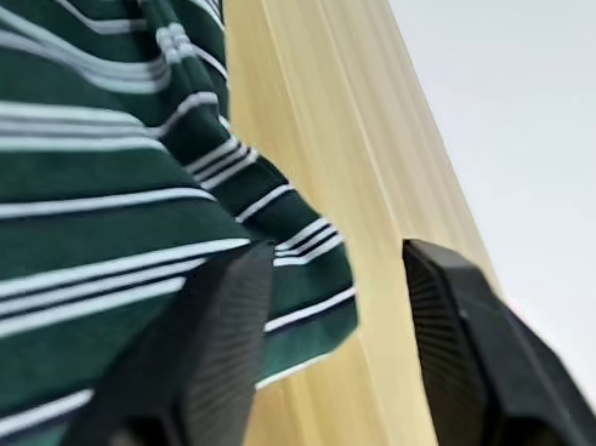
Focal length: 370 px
In camera coordinates, pixel <239, 406> has a depth of 76 millimetres.
Comparing how far pixel <57, 407> and pixel <551, 355> are from the camera, the nearer is pixel <551, 355>.
The camera is separated from pixel <423, 353> by 81 millimetres.
The actual distance between pixel <423, 353> and pixel <22, 303> is close to 101 millimetres.
From pixel <57, 407> to pixel <228, 427> it is 54 millimetres.
Between pixel <228, 427> and pixel <77, 282>, the object deeper in the scene is pixel <77, 282>.
